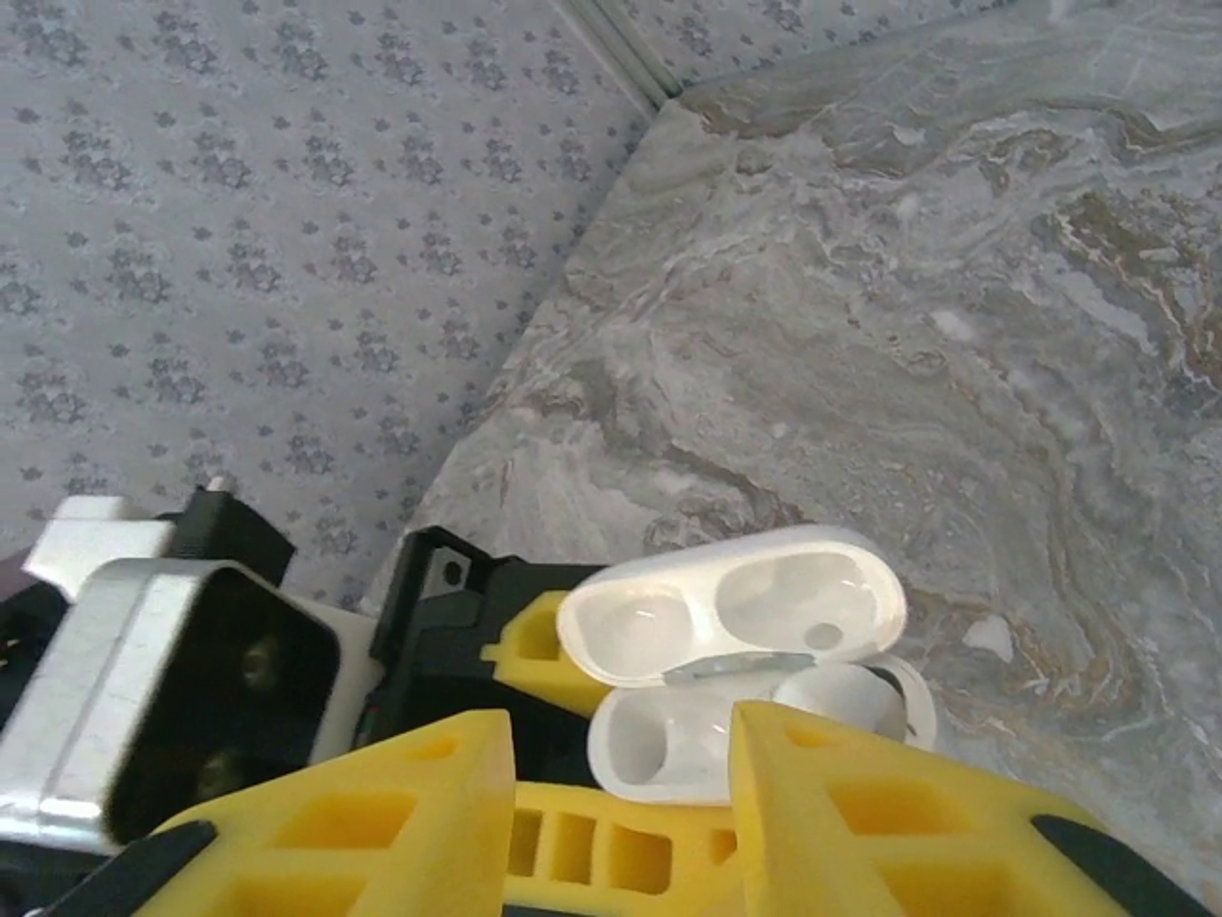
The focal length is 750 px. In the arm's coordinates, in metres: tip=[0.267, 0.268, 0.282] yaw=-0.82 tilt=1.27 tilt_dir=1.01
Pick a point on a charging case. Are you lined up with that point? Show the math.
Charging case: pixel (787, 616)
Where the gripper would land if lowered straight down: below the image
Gap right in the image ≈ 0.011 m
Gap up in the image ≈ 0.027 m
Image right, in the arm's axes = (cos(yaw), sin(yaw)) = (cos(-0.82), sin(-0.82)) = (0.682, -0.731)
Image up, in the arm's axes = (-sin(yaw), cos(yaw)) = (0.731, 0.682)
Move = gap right × image right + gap up × image up = 0.011 × (0.682, -0.731) + 0.027 × (0.731, 0.682) = (0.027, 0.010) m
Target = tip + move = (0.267, 0.268) + (0.027, 0.010) = (0.294, 0.278) m
Distance to move = √(0.027² + 0.010²) = 0.029 m
Lined up (within 0.02 m)? 0.029 ≥ 0.02, so no
